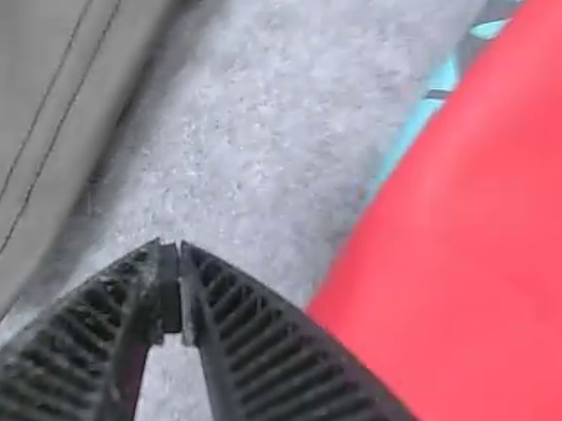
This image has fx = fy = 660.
> How far is the point at 132,91 from me, looking through this camera? Use a full sentence.
The depth at the point at 132,91 is 18.4 cm.
> How far does the camera sit from the point at 63,3? Use a full sentence.
The camera is separated from the point at 63,3 by 17.6 cm.
> Find the distance between the point at 181,31 and the camera. Use a full sentence.
Judging by eye, the point at 181,31 is 18.5 cm from the camera.
> Taking depth into account, what's the distance between the point at 132,91 and the point at 408,198? Use a full sentence.
The segment joining the point at 132,91 and the point at 408,198 has a length of 8.1 cm.
> Along the viewing direction, how far away is the point at 5,283? Use a full sentence.
Judging by eye, the point at 5,283 is 18.2 cm from the camera.
